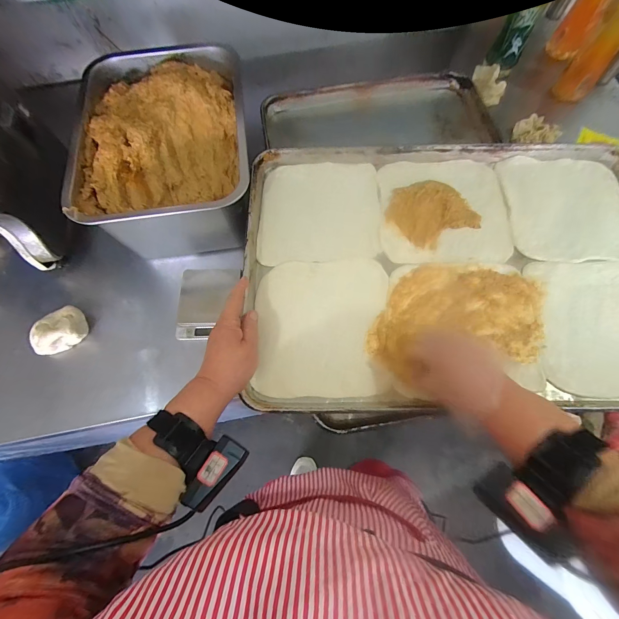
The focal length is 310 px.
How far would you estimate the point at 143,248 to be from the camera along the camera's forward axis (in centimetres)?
54.6

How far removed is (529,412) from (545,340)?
0.651 feet

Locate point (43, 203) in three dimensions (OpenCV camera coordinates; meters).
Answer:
(-0.460, -0.183, 0.537)

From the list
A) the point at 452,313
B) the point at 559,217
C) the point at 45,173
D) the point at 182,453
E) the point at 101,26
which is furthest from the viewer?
the point at 101,26

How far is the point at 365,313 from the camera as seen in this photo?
0.429 meters

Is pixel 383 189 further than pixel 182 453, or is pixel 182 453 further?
pixel 383 189

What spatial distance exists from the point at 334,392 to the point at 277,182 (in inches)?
13.59

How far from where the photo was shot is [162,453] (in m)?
0.295

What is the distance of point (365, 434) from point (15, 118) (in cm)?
129.3

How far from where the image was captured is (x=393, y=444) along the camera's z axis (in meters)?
1.225

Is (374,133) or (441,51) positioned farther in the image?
(441,51)

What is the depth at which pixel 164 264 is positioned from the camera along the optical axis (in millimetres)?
574

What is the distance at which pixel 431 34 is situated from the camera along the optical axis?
2.663 feet

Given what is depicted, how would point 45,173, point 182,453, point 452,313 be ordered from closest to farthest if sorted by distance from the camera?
point 182,453, point 452,313, point 45,173

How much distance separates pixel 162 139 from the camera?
0.511m

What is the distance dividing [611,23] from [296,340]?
80.6cm

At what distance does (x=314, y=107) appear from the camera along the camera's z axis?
23.33 inches

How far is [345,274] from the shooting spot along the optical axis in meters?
0.449

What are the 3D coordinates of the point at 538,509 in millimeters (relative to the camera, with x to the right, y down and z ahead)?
(177, 155, 241)

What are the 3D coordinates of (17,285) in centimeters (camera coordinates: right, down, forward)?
(-54.2, -4.5, 57.7)

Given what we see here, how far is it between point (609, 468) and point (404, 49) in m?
0.975

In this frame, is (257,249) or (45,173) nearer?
(257,249)

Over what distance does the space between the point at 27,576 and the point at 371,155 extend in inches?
23.53
